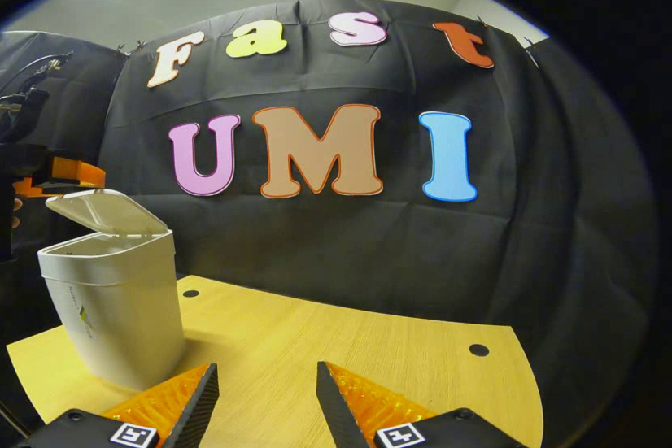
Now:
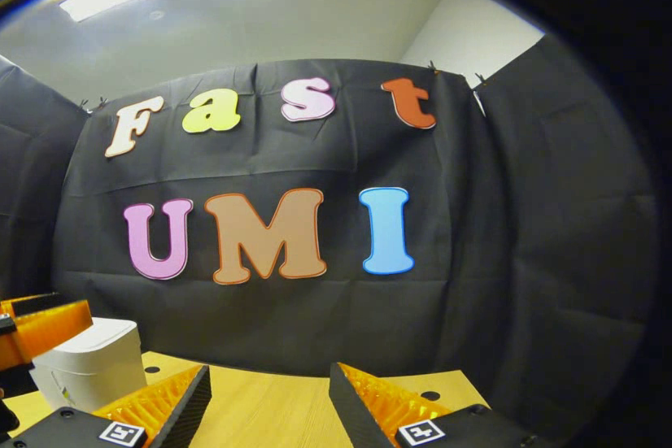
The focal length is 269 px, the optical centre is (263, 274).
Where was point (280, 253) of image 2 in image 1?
[333, 167]
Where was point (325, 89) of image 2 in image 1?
[374, 21]
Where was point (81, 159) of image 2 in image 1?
[123, 94]
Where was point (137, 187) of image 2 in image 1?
[181, 109]
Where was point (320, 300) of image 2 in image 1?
[375, 221]
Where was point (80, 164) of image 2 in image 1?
[122, 98]
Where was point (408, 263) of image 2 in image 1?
[471, 192]
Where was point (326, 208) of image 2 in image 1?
[382, 127]
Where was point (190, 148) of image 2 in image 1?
[236, 70]
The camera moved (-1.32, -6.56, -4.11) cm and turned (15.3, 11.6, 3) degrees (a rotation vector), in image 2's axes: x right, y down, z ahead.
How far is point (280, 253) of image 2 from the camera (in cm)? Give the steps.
Match in image 1: (333, 167)
Lens distortion: too large to triangulate
Depth: about 75.6 cm
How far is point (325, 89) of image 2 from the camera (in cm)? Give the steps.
Match in image 1: (374, 21)
Lens distortion: too large to triangulate
Depth: about 72.5 cm
